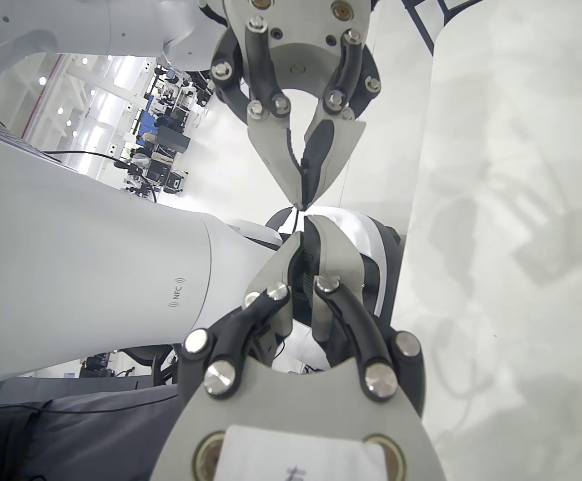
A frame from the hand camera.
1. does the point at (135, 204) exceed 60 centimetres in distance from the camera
nope
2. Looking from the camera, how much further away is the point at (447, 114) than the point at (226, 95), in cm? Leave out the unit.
16.4
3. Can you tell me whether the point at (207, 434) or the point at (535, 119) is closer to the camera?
point at (207, 434)
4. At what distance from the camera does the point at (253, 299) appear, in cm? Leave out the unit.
8.2
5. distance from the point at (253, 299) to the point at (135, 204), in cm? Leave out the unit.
28.3
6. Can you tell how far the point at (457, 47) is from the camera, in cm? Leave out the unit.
27.7
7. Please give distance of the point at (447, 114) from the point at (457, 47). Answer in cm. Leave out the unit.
10.7
